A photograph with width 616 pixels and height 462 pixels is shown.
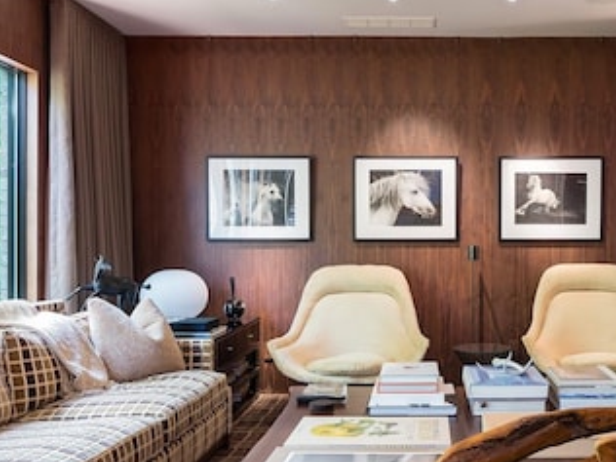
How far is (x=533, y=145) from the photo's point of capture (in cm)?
457

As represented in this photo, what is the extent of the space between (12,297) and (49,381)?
51.1 inches

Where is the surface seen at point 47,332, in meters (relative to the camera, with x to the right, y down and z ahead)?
(-1.08, 0.43, 3.10)

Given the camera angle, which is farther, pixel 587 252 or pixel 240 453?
pixel 587 252

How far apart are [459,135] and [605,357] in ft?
6.10

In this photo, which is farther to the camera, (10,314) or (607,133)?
(607,133)

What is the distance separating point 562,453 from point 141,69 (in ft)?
14.0

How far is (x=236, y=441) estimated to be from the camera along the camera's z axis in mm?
3789

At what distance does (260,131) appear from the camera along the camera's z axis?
4.92 metres

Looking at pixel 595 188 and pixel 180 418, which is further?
pixel 595 188

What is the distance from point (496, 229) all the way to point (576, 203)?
60 cm

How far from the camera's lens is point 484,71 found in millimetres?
4644

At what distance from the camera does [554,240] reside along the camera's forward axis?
4539 millimetres

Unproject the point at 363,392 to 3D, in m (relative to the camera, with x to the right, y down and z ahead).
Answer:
(0.23, 0.64, 2.65)

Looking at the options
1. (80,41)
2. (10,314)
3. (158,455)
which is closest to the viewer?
(158,455)

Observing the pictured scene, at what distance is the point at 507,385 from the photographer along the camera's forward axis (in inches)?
86.0

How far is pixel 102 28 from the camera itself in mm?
4750

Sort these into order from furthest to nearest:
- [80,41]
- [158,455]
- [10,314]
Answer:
[80,41] → [10,314] → [158,455]

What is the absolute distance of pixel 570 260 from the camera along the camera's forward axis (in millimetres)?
4543

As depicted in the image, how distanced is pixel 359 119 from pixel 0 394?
9.65 ft

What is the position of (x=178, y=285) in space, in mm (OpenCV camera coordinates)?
(-755, 332, 4253)

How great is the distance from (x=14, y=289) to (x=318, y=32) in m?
2.49

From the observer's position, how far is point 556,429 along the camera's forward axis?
1178mm
